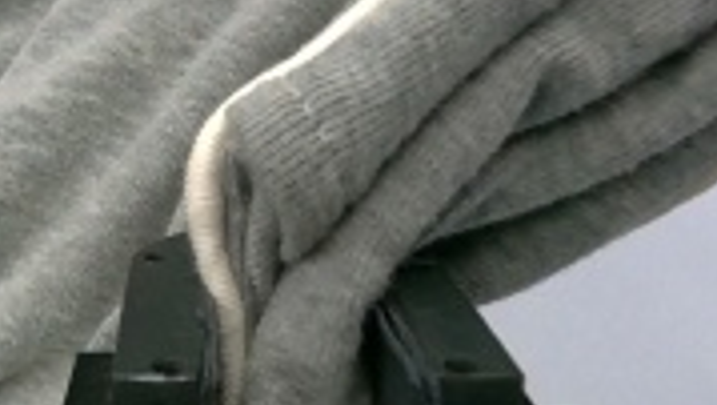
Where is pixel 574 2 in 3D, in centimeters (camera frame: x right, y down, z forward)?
(2.1, -2.0, 9.3)

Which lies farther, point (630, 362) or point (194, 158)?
point (630, 362)

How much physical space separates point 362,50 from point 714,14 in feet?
0.121

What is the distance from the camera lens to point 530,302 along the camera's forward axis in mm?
322

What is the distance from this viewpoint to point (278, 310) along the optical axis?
3.41 inches

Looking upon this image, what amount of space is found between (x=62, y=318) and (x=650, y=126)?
0.260ft

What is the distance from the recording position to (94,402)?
0.080 meters

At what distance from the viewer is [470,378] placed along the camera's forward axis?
0.075m

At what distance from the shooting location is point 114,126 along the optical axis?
0.415 ft

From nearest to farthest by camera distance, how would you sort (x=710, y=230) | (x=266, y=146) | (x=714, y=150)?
(x=266, y=146) < (x=714, y=150) < (x=710, y=230)

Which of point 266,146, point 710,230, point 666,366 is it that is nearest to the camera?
point 266,146

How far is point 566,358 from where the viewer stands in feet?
0.992

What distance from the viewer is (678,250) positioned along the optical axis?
330 millimetres

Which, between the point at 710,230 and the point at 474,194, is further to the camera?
the point at 710,230

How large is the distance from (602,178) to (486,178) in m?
0.014

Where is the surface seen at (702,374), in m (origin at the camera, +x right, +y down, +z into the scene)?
(0.105, 0.054, 0.292)

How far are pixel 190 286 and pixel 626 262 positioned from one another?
10.52 inches

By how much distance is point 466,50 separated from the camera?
0.286 feet

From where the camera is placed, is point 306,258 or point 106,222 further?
point 106,222

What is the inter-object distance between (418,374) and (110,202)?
0.193 feet

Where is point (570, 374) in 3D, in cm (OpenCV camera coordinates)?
(6.8, 5.7, 29.8)

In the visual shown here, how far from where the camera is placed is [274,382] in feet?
0.277
